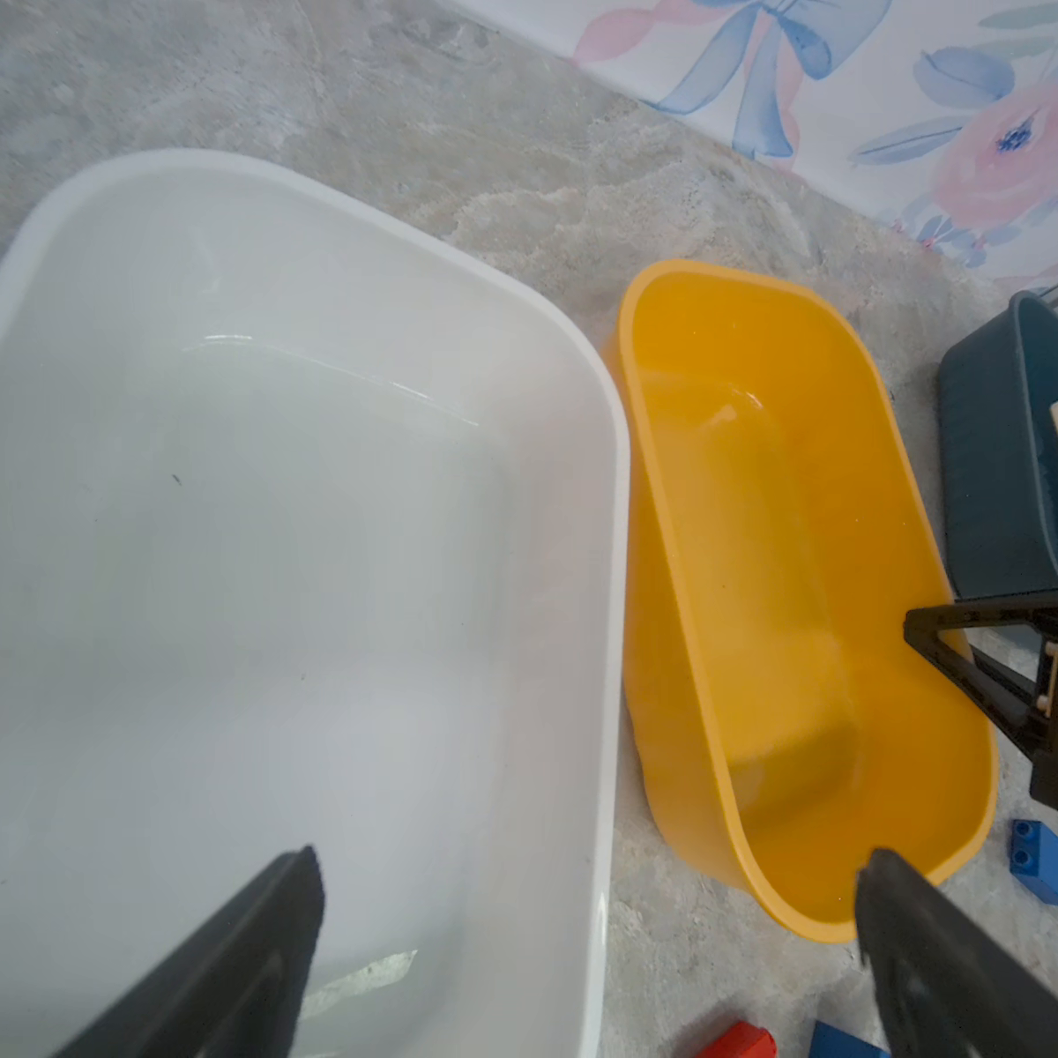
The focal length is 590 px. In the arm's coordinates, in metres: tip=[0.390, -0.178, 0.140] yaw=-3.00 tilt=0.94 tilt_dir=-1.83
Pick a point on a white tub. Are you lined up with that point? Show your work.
White tub: at (222, 611)
Spot straight below the gripper: (406, 836)
Error right in the image ≈ -0.064 m
Error up in the image ≈ 0.063 m
Image right, in the arm's axes = (cos(yaw), sin(yaw)) = (cos(-3.00), sin(-3.00)) = (-0.990, -0.141)
Image up, in the arm's axes = (-sin(yaw), cos(yaw)) = (0.141, -0.990)
Move = error right * image right + error up * image up = -0.064 * (-0.990, -0.141) + 0.063 * (0.141, -0.990) = (0.072, -0.053) m
Goal = tip + move = (0.390, -0.178) + (0.072, -0.053) = (0.462, -0.231) m
Length of the move = sqrt(0.072^2 + (-0.053)^2) = 0.089 m
Lined up (within 0.02 m)? 0.089 >= 0.02, so no
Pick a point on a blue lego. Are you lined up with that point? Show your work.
Blue lego: at (1039, 857)
Spot straight below the gripper: (406, 836)
Error right in the image ≈ 0.367 m
Error up in the image ≈ -0.023 m
Image right, in the arm's axes = (cos(yaw), sin(yaw)) = (cos(-3.00), sin(-3.00)) = (-0.990, -0.141)
Image up, in the arm's axes = (-sin(yaw), cos(yaw)) = (0.141, -0.990)
Move = error right * image right + error up * image up = 0.367 * (-0.990, -0.141) + (-0.023) * (0.141, -0.990) = (-0.367, -0.029) m
Goal = tip + move = (0.390, -0.178) + (-0.367, -0.029) = (0.023, -0.207) m
Length of the move = sqrt((-0.367)^2 + (-0.029)^2) = 0.368 m
Lined up (within 0.02 m)? 0.368 >= 0.02, so no
